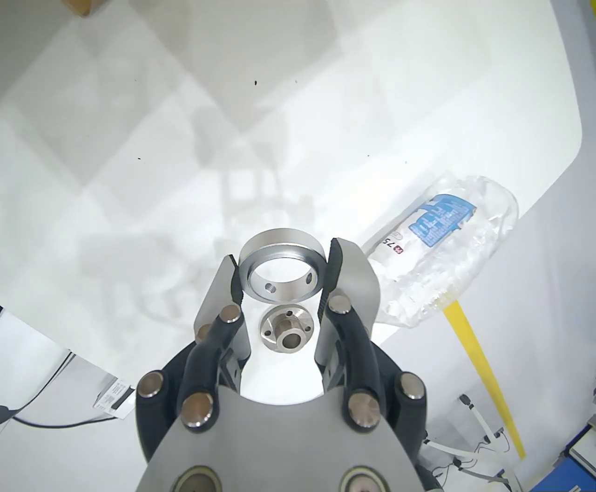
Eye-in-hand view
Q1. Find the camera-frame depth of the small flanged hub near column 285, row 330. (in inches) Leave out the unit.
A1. 8.2

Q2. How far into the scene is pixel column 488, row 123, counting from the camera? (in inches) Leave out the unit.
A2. 8.0

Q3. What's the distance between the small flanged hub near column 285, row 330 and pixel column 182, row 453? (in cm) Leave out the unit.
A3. 16.1

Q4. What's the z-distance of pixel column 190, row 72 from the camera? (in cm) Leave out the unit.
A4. 14.7

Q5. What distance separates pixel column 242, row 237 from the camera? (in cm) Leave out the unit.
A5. 19.1

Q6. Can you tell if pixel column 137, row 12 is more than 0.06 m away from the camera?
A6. yes

